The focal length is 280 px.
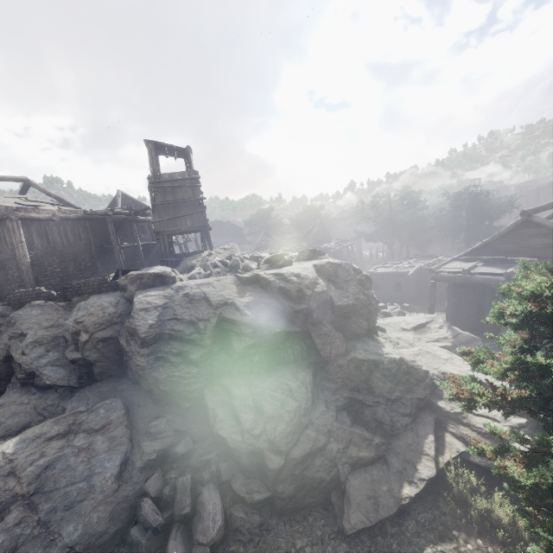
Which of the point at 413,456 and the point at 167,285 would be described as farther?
the point at 167,285

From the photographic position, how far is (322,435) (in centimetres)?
869

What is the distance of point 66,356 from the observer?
11133mm

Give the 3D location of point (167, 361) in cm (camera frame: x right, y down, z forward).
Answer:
(-397, 309, 1004)

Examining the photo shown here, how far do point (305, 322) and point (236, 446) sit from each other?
15.5 ft

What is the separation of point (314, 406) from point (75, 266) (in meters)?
20.3

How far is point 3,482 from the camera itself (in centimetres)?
710

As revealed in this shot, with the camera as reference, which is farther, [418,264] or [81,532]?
[418,264]

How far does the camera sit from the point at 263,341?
1030 centimetres

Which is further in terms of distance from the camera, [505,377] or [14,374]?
[14,374]

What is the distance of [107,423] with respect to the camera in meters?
9.19

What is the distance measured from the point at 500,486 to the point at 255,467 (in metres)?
7.37

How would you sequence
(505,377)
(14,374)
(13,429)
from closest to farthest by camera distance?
(505,377), (13,429), (14,374)

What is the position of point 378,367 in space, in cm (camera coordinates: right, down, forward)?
(384, 342, 1038)

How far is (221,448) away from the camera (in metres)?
8.83

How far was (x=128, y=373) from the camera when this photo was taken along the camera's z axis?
11.0 m

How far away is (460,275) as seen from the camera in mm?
17672

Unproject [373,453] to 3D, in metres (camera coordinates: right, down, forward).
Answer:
(3.05, 5.55, 8.68)

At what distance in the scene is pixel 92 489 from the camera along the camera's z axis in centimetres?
778

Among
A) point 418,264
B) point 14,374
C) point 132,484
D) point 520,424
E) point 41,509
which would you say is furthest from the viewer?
point 418,264

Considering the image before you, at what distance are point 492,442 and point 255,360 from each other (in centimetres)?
791

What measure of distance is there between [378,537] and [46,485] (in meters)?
8.91

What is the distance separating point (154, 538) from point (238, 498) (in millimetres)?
2275
